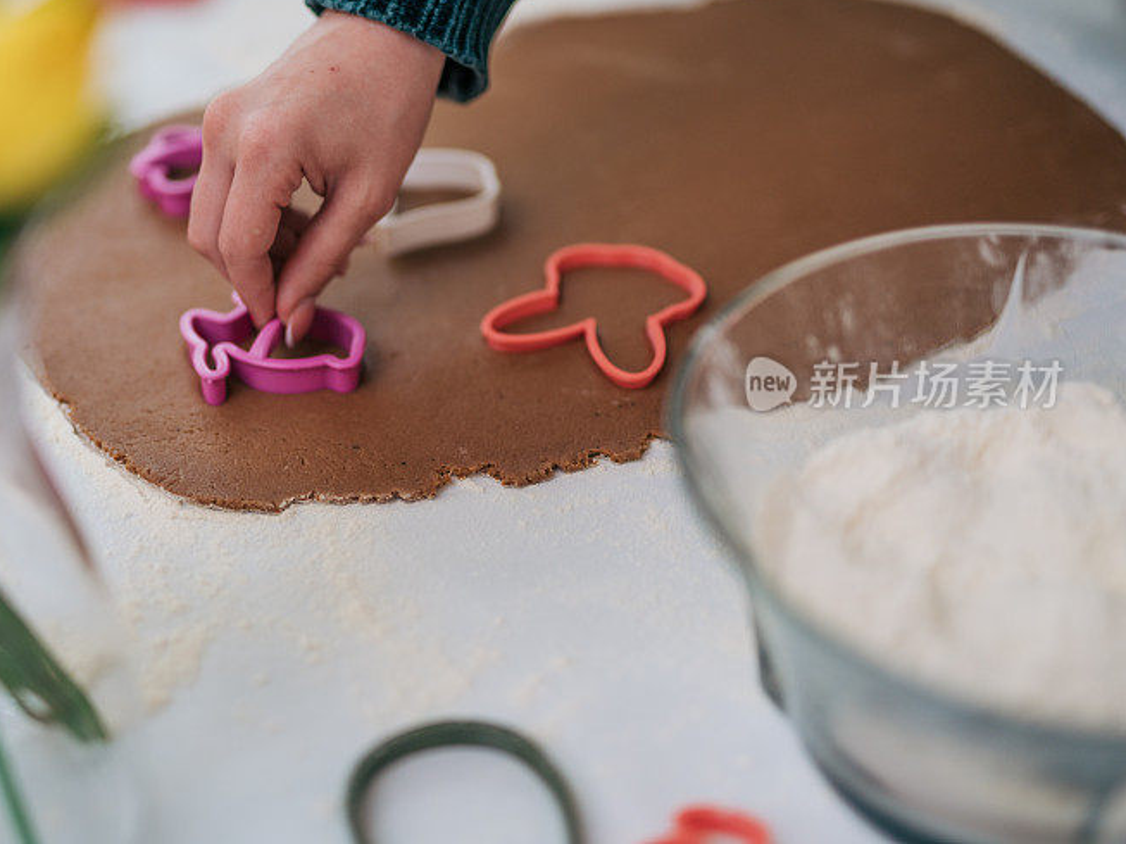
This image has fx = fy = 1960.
Compare the depth of the point at (1038,375) and the red cookie cutter at (590,323). Which is farther? Answer: The red cookie cutter at (590,323)
What is the depth value of the yellow tulip at (2,95) in centimeters? Answer: 40 cm
Can you tell how much farther the camera is from the point at (1052,99) than from the point at (243,397) in centimeters? Answer: 15 cm
